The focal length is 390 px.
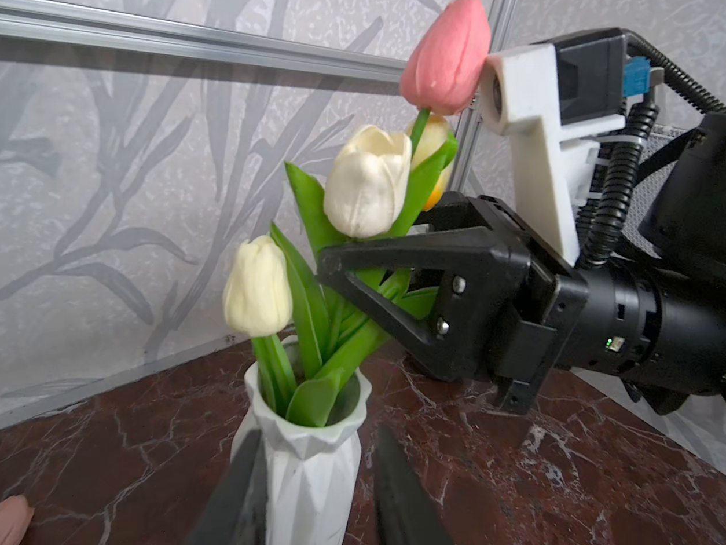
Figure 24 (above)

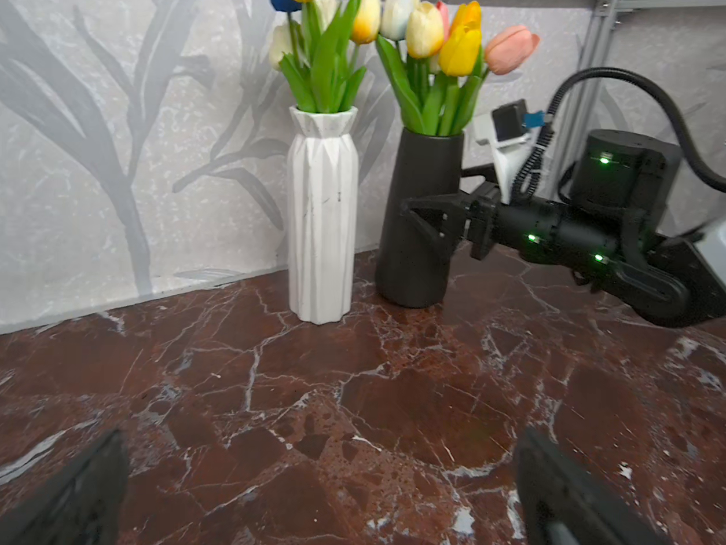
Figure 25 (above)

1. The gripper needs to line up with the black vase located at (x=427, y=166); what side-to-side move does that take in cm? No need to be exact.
right: 13 cm
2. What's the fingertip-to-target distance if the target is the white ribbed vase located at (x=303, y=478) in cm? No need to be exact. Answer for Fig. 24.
roughly 13 cm
